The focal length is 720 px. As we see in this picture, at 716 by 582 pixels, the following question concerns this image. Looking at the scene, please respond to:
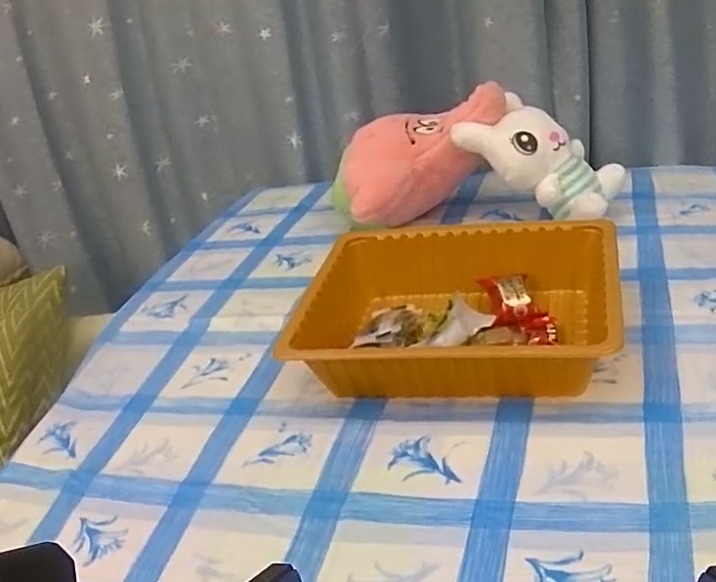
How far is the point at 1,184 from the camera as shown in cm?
131.6

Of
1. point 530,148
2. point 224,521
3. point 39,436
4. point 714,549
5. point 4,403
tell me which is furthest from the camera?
point 4,403

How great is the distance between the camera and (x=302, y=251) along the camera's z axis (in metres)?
0.889

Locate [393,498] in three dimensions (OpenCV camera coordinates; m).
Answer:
(0.022, 0.142, 0.489)

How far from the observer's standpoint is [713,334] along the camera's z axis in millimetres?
577

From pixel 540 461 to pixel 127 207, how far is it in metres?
0.989

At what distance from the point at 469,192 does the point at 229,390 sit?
466 millimetres

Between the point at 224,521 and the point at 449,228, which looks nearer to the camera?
the point at 224,521

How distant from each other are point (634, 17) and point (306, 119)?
506mm

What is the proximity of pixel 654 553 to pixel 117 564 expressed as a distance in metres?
0.369

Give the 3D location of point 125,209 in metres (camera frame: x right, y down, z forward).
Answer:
(-0.420, -0.154, 1.268)

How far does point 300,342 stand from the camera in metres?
0.597

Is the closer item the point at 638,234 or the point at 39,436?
the point at 39,436

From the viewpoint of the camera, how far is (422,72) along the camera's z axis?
1.086 meters

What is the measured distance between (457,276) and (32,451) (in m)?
0.441

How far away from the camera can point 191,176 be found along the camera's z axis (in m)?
1.225

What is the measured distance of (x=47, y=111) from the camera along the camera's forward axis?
50.13 inches

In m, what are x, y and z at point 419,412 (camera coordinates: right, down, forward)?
(0.048, 0.095, 0.568)

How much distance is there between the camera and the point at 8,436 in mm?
1047

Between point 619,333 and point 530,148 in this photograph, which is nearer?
point 619,333

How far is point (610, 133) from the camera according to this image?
97.7 cm

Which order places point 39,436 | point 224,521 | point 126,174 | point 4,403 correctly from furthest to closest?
point 126,174, point 4,403, point 39,436, point 224,521

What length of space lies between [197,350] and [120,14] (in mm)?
682
